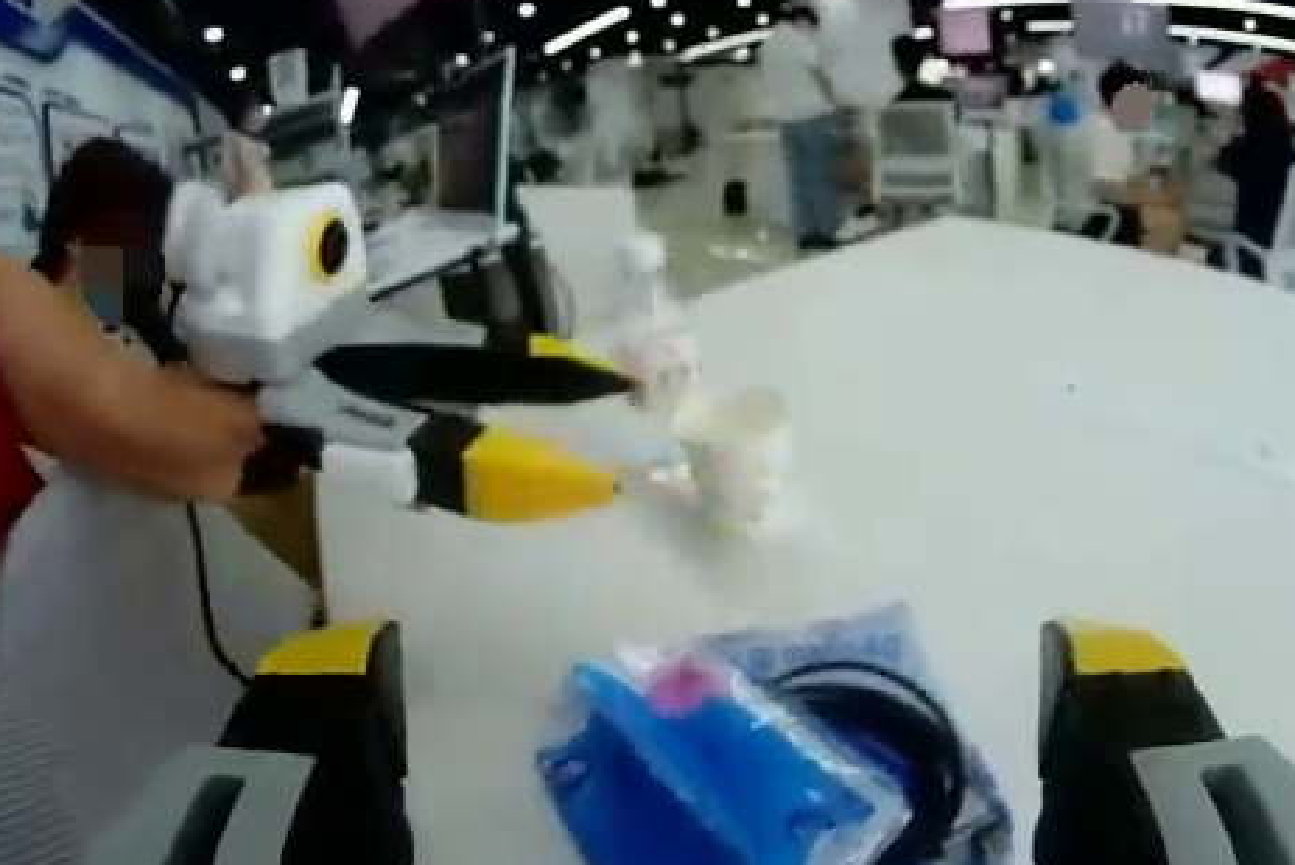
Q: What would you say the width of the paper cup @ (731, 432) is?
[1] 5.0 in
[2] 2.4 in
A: [2]
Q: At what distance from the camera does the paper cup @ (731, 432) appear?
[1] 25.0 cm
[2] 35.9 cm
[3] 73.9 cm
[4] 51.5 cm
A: [2]
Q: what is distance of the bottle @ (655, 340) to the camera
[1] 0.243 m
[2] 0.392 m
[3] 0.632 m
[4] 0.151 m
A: [2]
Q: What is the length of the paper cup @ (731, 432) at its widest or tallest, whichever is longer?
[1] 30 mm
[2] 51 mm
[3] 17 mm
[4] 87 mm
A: [4]
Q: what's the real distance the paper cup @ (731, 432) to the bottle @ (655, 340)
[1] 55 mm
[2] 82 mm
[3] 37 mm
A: [2]
